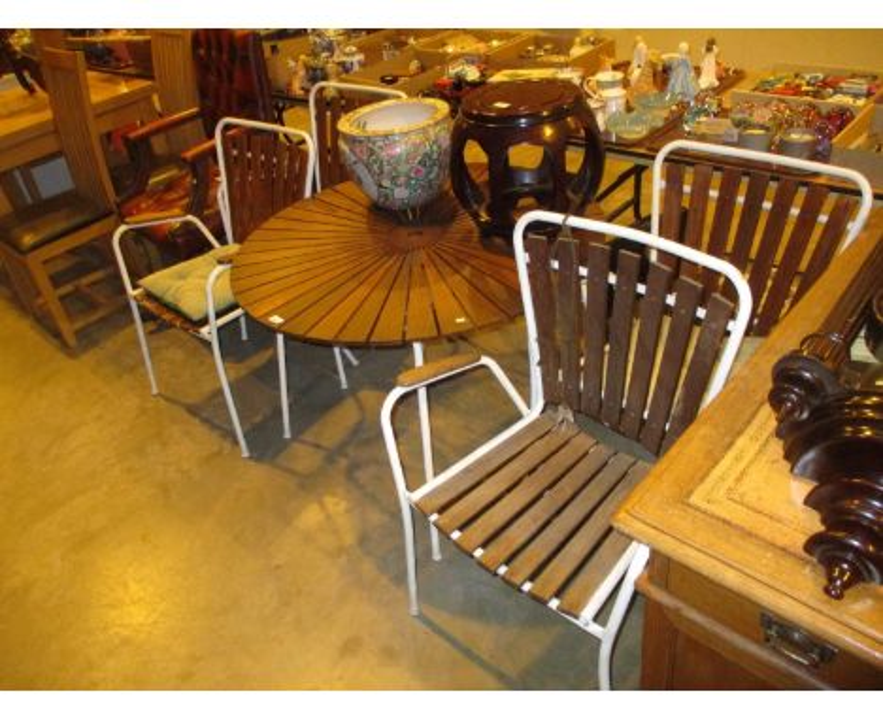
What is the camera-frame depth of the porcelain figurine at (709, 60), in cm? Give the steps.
Opposite edges: (708, 38), (708, 90)
Physical span across the view ~ 19.4 cm
Apparent span = 90 - 38 = 52 px
Focal length ~ 630 px
Distance = focal length * physical span / apparent span = 630 * 19.4 / 52 = 235.0 cm
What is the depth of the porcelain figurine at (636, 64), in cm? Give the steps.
Opposite edges: (643, 39), (632, 86)
Physical span across the view ~ 18.9 cm
Apparent span = sqrt((643 - 632)**2 + (86 - 39)**2) = 48 px
Distance = focal length * physical span / apparent span = 630 * 18.9 / 48 = 248.1 cm
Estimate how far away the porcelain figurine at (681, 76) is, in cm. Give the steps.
Opposite edges: (684, 41), (681, 102)
Physical span across the view ~ 21.5 cm
Apparent span = sqrt((684 - 681)**2 + (102 - 41)**2) = 61 px
Distance = focal length * physical span / apparent span = 630 * 21.5 / 61 = 222.0 cm
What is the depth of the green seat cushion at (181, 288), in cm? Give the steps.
Opposite edges: (138, 286), (237, 248)
Physical span across the view ~ 34.2 cm
Apparent span = sqrt((237 - 138)**2 + (286 - 248)**2) = 106 px
Distance = focal length * physical span / apparent span = 630 * 34.2 / 106 = 203.3 cm
